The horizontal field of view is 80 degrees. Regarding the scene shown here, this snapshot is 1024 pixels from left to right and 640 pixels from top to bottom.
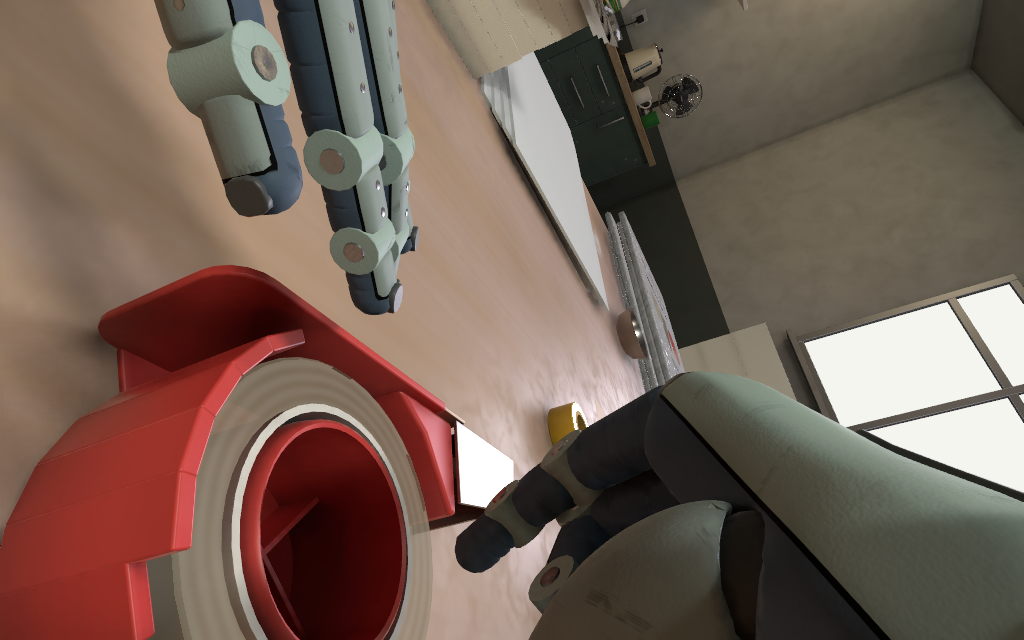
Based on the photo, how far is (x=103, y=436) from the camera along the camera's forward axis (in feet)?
0.506

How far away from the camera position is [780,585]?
64 millimetres

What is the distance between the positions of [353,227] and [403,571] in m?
0.124

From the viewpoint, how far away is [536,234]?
79.6cm

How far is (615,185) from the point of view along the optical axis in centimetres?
462.1

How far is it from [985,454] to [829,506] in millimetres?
3725

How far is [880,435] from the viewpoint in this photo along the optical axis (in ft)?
10.477

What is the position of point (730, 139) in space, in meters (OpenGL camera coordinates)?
(1.567, 1.294, -4.376)

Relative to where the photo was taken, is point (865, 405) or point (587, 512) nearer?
point (587, 512)

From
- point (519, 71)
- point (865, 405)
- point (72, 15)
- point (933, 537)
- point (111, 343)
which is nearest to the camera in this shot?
point (933, 537)

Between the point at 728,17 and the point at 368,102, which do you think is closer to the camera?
the point at 368,102

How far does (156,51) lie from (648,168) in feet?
14.861

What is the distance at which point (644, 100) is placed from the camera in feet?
11.380

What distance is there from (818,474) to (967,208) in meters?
4.470

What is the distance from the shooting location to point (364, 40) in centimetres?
13.2

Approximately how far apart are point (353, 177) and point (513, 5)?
631mm

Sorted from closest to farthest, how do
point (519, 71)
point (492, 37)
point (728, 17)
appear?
1. point (492, 37)
2. point (519, 71)
3. point (728, 17)

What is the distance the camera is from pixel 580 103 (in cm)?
332.1

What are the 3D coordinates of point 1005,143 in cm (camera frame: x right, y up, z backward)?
(299.6, 107.1, -370.4)

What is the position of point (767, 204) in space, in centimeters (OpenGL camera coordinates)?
(176.1, 79.6, -420.6)

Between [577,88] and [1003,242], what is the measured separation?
254.3 cm

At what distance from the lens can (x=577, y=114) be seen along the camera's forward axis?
3.377 meters

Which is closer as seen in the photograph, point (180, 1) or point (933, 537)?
point (933, 537)
